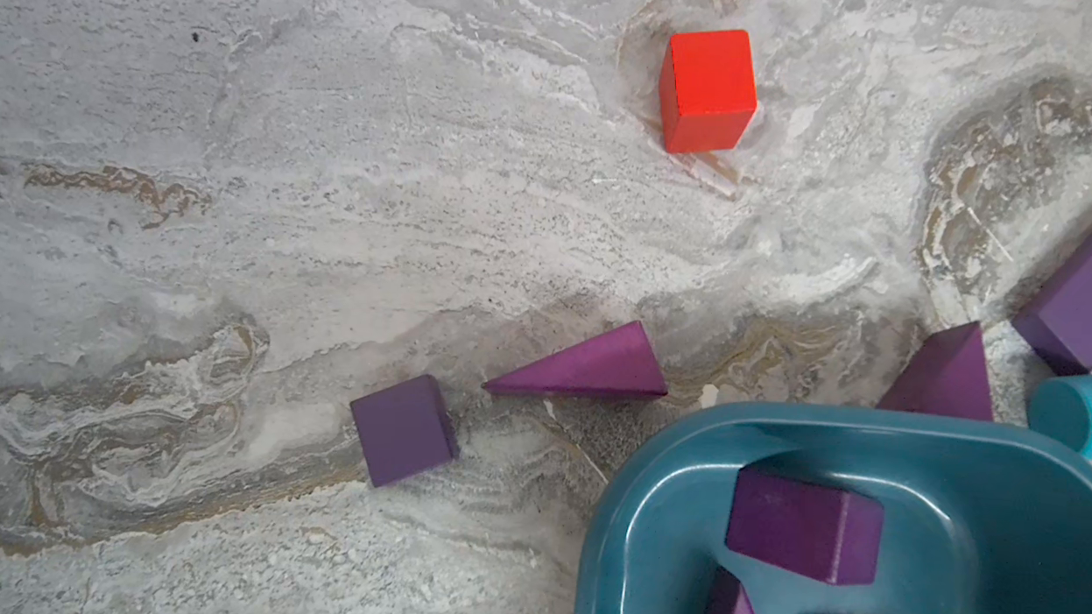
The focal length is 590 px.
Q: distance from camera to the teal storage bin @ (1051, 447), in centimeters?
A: Maybe 16.6 centimeters.
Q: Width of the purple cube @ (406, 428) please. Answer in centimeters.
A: About 3.1 centimeters across.
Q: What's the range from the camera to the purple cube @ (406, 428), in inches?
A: About 8.1 inches from the camera.
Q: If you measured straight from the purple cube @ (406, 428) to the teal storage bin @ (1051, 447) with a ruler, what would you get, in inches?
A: 7.8 inches
